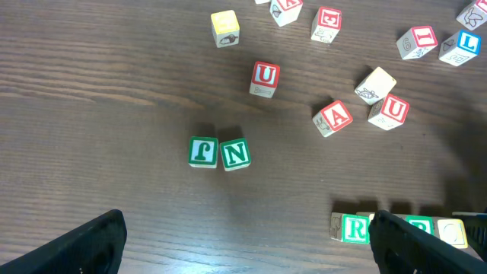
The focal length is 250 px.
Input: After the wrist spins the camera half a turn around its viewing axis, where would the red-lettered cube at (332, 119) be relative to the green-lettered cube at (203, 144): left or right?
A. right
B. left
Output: B
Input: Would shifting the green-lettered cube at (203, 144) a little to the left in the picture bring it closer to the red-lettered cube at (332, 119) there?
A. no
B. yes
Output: A
